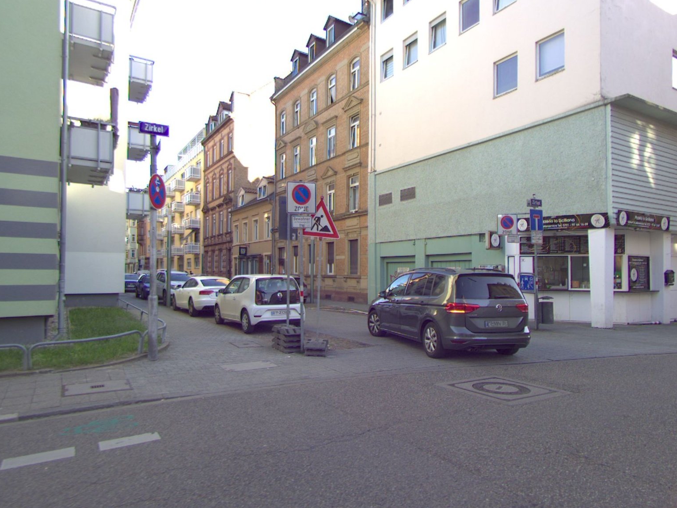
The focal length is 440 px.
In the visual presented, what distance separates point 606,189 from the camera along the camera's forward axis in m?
12.9

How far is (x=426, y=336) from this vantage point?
8188 mm

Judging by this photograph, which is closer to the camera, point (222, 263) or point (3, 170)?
point (3, 170)

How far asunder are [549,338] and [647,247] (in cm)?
754

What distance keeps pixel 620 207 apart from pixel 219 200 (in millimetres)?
36432

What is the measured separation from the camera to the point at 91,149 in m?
9.98

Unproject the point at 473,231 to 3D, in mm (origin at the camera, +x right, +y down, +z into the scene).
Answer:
(5103, -838, 16829)

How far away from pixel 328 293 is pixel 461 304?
719 inches

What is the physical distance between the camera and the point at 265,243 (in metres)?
33.5

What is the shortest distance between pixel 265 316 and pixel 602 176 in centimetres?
1040

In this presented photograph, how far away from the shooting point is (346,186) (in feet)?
79.7

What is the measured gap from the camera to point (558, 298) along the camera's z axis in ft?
48.8

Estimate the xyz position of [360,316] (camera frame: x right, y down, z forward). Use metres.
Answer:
(0.76, 2.09, 15.10)

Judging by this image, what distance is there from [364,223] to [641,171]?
11.8m

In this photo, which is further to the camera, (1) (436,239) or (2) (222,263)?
(2) (222,263)

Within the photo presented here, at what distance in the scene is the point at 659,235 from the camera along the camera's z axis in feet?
48.9

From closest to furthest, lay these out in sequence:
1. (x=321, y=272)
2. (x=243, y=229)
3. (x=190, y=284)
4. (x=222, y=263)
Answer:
1. (x=190, y=284)
2. (x=321, y=272)
3. (x=243, y=229)
4. (x=222, y=263)

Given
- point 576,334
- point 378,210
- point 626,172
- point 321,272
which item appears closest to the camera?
point 576,334

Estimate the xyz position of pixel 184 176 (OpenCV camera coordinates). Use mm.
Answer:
(-18174, -8808, 50599)

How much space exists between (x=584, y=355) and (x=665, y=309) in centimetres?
1031

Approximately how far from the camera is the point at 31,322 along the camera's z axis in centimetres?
795

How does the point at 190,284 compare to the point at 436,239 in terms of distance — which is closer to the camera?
the point at 190,284

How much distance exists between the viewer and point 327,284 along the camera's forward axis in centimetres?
2570
